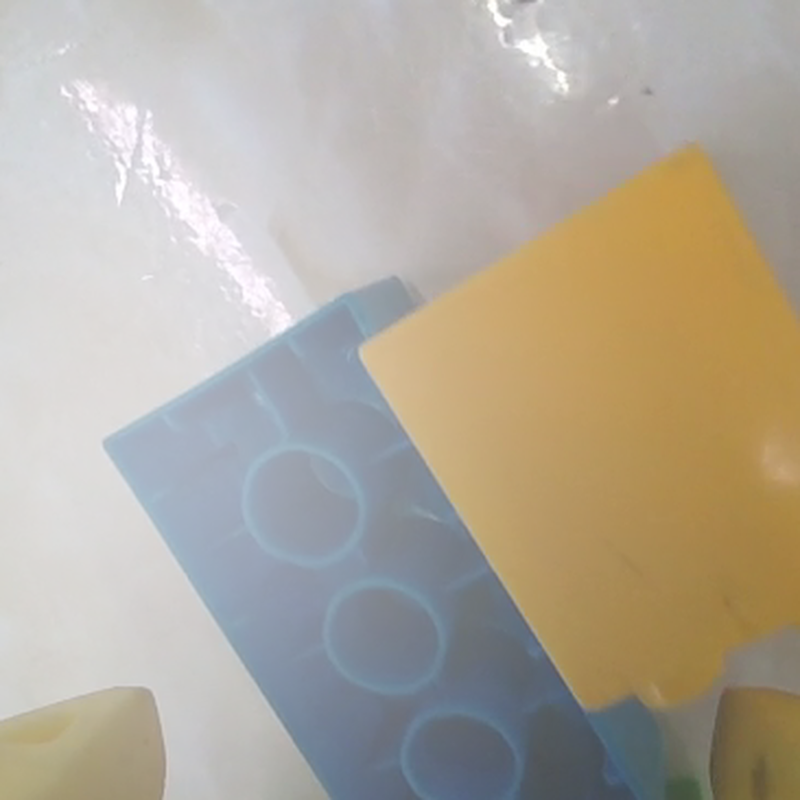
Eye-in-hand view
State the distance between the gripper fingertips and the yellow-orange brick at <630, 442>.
~0.041 metres.
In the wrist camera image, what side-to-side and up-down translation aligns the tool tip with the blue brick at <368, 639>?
Left by 0.008 metres / up by 0.010 metres.
